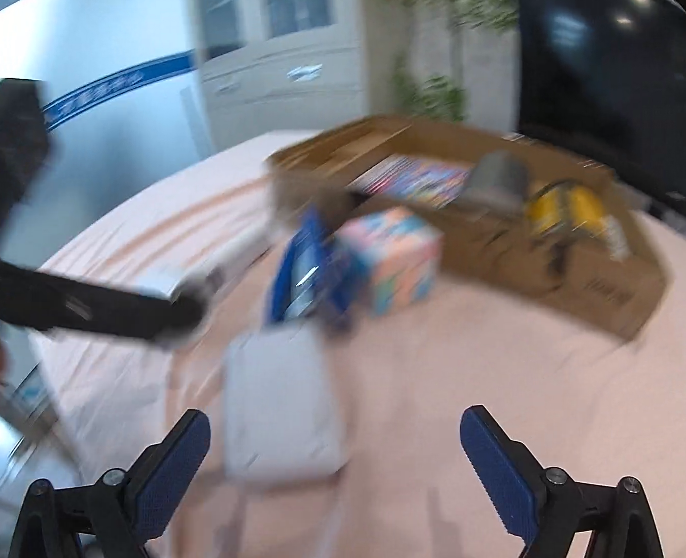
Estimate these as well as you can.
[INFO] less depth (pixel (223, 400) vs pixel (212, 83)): Pixel (223, 400)
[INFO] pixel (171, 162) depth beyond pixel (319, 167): 99 cm
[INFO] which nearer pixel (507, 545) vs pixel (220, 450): Pixel (507, 545)
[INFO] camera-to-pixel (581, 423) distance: 17 cm
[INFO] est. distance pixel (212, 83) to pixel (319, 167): 116 cm
